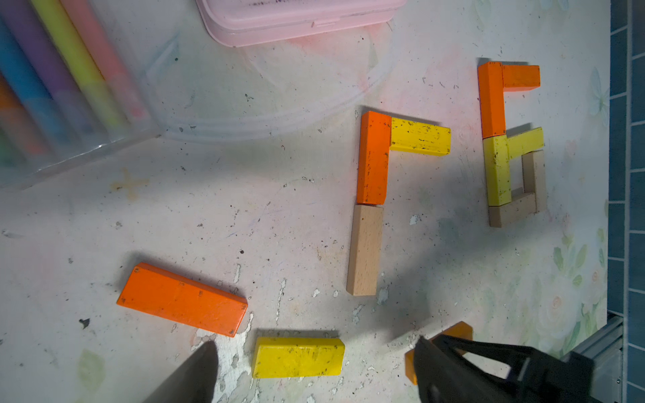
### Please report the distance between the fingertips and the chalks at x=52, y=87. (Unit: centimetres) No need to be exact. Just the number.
21

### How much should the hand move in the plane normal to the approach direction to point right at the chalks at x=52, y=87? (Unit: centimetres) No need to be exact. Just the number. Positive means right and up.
(-17, 9)

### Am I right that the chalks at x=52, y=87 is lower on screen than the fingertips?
no

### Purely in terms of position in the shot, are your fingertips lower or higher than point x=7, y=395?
higher

